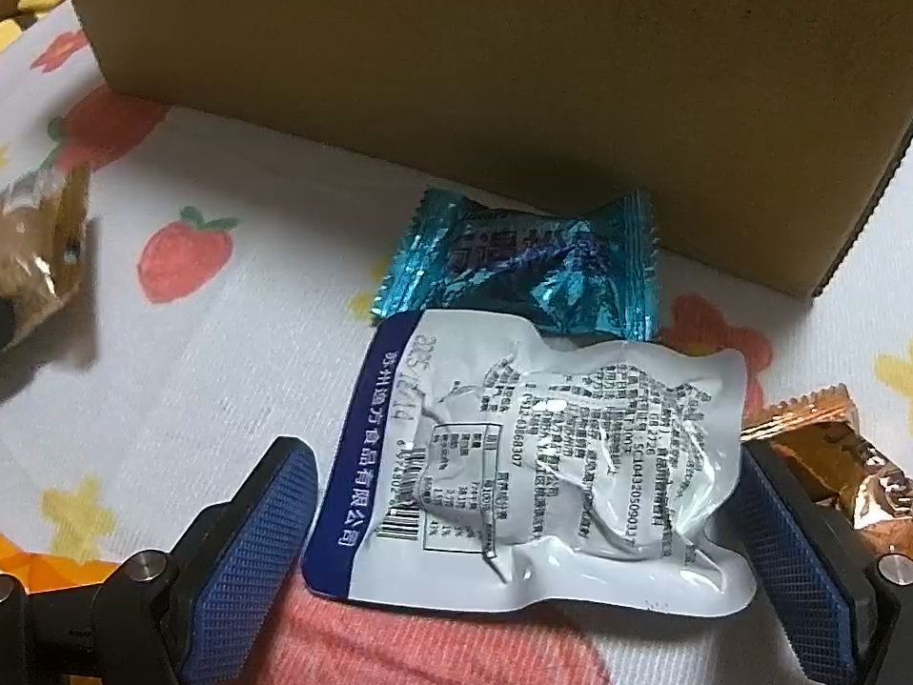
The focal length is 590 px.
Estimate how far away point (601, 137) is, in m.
0.13
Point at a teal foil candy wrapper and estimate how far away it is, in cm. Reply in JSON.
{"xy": [526, 269], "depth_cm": 13.6}
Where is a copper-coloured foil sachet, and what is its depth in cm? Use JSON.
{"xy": [879, 488], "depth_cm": 9.5}
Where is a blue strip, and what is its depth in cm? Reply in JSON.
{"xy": [367, 457], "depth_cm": 11.6}
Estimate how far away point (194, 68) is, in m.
0.18
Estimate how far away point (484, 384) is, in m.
0.12
